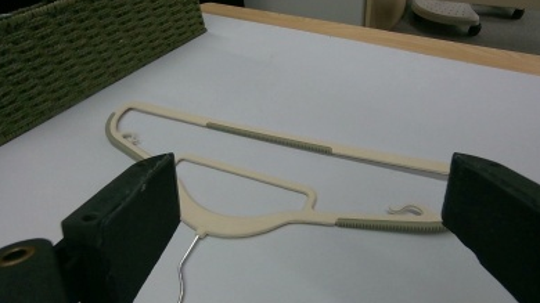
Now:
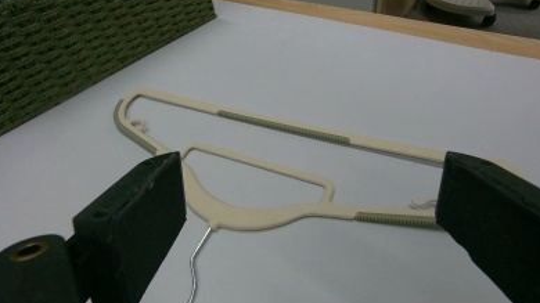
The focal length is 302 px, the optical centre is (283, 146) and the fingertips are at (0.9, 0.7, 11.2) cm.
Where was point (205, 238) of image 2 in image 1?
[192, 246]
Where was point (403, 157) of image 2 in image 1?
[382, 165]
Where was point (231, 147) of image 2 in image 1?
[219, 158]
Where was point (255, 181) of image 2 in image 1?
[241, 191]
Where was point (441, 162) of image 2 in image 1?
[417, 168]
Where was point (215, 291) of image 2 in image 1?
[201, 296]
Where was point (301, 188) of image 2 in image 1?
[285, 196]
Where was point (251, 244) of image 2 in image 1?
[237, 250]
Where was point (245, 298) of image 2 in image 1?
[231, 302]
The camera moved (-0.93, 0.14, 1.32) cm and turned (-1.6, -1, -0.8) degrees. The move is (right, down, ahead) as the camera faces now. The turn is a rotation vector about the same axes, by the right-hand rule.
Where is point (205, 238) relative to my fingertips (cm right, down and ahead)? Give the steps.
In image 1: (192, 246)
Lens distortion: small
With the camera's turn undone = (192, 246) rotated by (1.6, 1, 0.8) degrees = (197, 235)
Parallax in x = 197 − 205 = -8 px, too small to triangulate
Estimated depth ≈ 22.9 cm
Right of the camera ≈ -6.0 cm
Down from the camera ≈ 7.1 cm
From the fingertips = (right, down, depth) − fingertips = (-6.0, 7.1, 22.9) − (0.9, 0.7, 11.2) = (-6.9, 6.4, 11.7) cm
Would closing now pinch that exact spot? no
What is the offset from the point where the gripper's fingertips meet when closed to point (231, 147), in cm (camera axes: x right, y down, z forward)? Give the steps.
In image 1: (219, 158)
Lens distortion: small
With the camera's turn undone = (219, 158) rotated by (1.6, 1, 0.8) degrees = (224, 149)
Parallax in x = 224 − 231 = -7 px, too small to triangulate
Estimated depth ≈ 29.6 cm
Right of the camera = (x − centre x) × depth / focal length = (231 − 283) × 29.6 / 302 = -5.1 cm
Down from the camera = (y − centre y) × depth / focal length = (147 − 146) × 29.6 / 302 = 0.1 cm
From the fingertips = (right, down, depth) − fingertips = (-5.1, 0.1, 29.6) − (0.9, 0.7, 11.2) = (-6.0, -0.6, 18.4) cm
Would closing now pinch that exact spot? no
